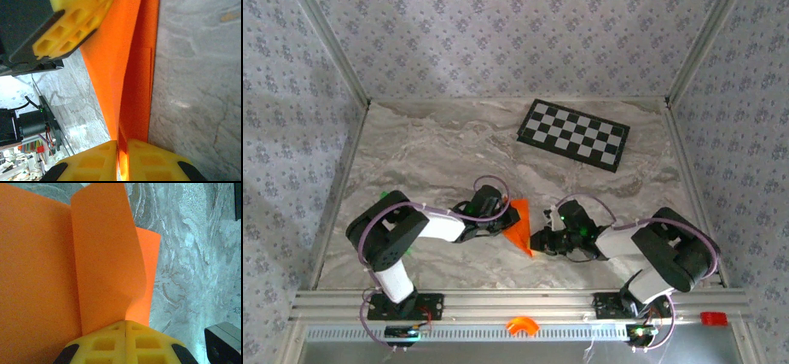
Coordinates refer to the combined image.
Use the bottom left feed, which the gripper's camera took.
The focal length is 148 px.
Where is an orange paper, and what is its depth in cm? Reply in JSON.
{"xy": [107, 258], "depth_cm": 6.4}
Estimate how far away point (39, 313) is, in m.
0.058
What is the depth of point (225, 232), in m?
0.265
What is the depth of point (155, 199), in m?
0.099
